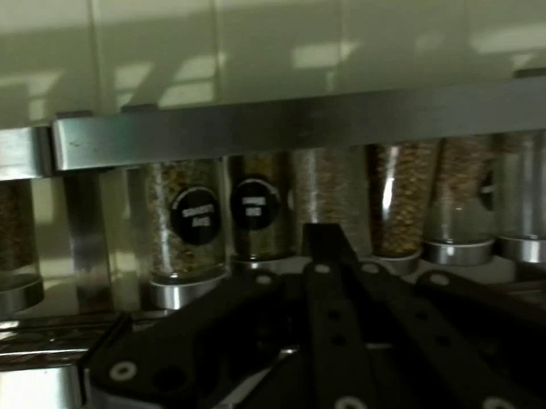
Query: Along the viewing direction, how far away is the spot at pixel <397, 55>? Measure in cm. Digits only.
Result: 28.5
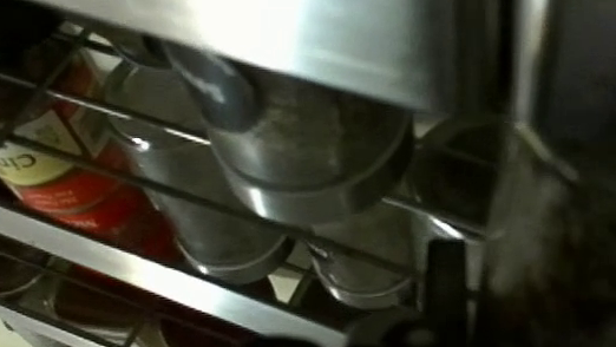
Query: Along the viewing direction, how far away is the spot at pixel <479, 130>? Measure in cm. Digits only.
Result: 23.5
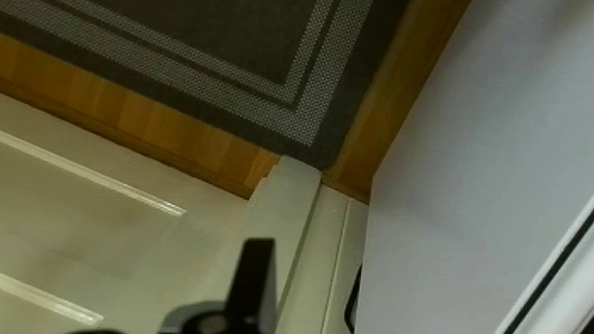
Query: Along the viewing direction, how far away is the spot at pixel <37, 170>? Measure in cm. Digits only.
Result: 124.2
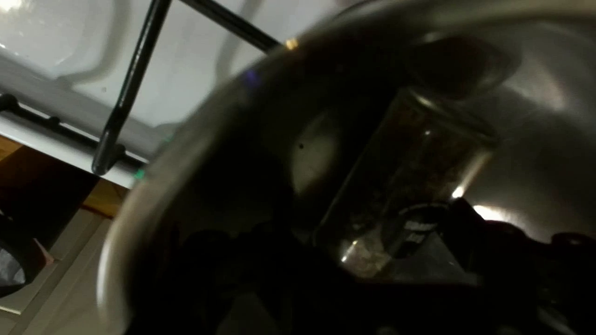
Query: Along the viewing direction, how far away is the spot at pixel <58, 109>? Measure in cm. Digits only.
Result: 20.3
